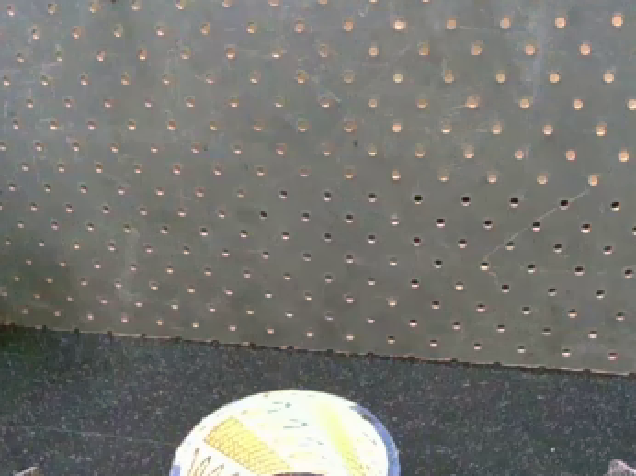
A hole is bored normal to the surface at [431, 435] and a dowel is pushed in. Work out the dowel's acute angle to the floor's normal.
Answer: 0°
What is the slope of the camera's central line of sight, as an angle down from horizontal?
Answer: 26°
